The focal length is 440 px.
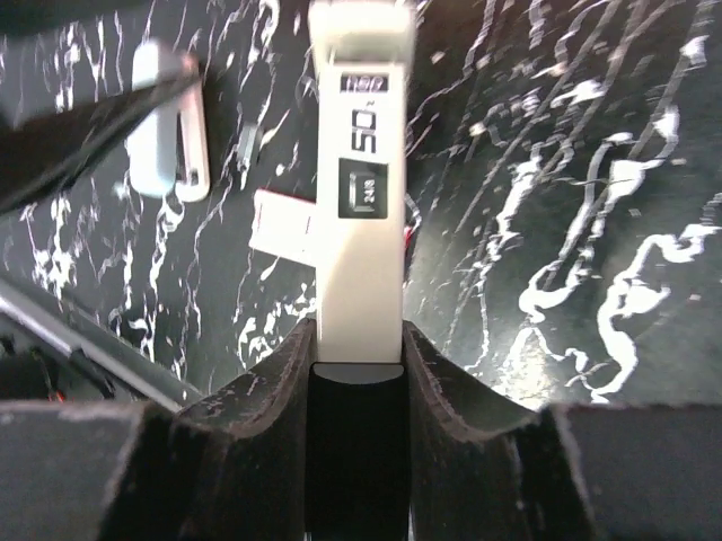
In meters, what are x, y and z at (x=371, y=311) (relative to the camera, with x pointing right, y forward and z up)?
(0.002, 0.120, -0.010)

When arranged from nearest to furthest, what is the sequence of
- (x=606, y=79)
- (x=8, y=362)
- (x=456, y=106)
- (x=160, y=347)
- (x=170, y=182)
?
(x=606, y=79) < (x=456, y=106) < (x=170, y=182) < (x=160, y=347) < (x=8, y=362)

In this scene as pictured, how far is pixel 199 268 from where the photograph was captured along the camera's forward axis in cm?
35.1

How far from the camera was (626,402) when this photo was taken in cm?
23.0

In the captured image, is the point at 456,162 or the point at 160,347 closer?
the point at 456,162

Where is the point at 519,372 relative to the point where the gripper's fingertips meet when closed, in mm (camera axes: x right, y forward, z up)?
(90, 103, -36)

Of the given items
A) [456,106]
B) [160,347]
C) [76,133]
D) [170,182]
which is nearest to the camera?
[76,133]

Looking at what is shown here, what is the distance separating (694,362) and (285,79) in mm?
291

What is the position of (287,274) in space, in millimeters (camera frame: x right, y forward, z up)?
(-56, 315, 1)

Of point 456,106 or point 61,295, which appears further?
point 61,295

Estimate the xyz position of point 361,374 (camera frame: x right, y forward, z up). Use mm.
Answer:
(-1, 119, -27)

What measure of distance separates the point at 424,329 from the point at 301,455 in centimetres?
16.8

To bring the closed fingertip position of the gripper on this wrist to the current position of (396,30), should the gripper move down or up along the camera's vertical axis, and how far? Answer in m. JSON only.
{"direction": "up", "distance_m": 0.078}

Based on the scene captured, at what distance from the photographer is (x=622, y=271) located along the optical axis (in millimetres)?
225

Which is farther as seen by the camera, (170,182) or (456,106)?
(170,182)

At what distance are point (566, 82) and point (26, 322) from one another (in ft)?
1.753

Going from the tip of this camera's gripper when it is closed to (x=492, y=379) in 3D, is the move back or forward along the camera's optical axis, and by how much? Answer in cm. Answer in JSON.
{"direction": "forward", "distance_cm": 11.1}

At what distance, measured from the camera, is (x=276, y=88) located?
0.992 feet

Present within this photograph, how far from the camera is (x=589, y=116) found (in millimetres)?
224

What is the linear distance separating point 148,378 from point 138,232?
133 millimetres

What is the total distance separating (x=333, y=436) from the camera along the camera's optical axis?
12.0 centimetres

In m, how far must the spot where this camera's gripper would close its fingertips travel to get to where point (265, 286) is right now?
0.189

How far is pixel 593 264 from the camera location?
0.230 meters

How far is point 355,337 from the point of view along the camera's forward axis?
0.121 m

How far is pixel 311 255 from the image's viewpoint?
30.4 centimetres

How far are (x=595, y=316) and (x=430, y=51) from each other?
6.89 inches

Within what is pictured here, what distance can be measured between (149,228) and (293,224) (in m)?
0.147
